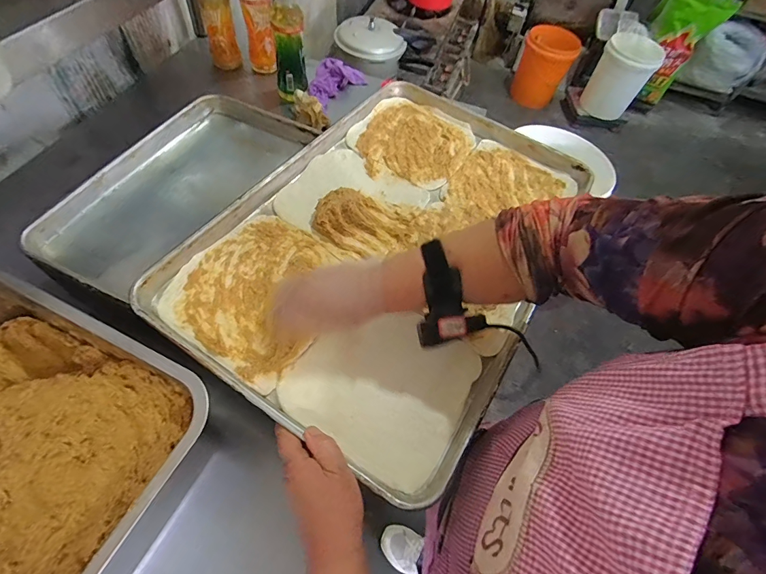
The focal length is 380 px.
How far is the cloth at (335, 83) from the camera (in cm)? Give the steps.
Edges: (310, 95), (354, 68)
Physical span ≈ 12.7 cm
Span in the image = sqrt((354 - 310)^2 + (95 - 68)^2) = 52 px
Depth = focal length * physical span / span in the image = 380 * 12.7 / 52 = 92.8 cm
